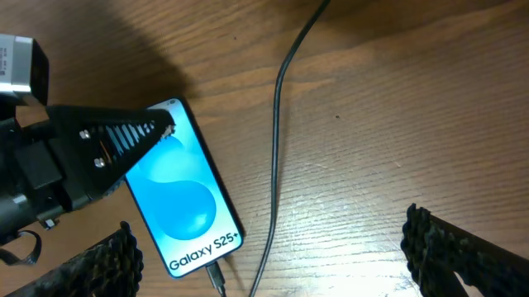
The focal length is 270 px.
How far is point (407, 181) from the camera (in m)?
0.216
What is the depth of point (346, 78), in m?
0.216
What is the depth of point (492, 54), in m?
0.188
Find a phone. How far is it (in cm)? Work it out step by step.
Location: (178, 192)
Endpoints: (136, 205), (216, 170)
Apparent size = sqrt((216 - 136)^2 + (205 - 170)^2) = 87 px
True size ≈ 8.9 cm
Depth = focal length * true size / apparent size = 270 * 8.9 / 87 = 27.6 cm
